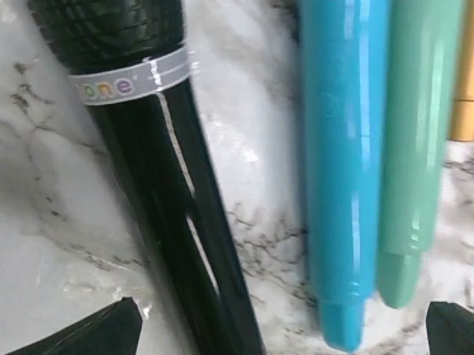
[request] How far forward must the end effector still travel before its fingertips come level with the black microphone seen at (160, 156), in inches?
[reply] 2
[request] Say whether the black microphone seen at (160, 156) is left of the gripper. Write 1 for yes and 0 for no.
[reply] 1
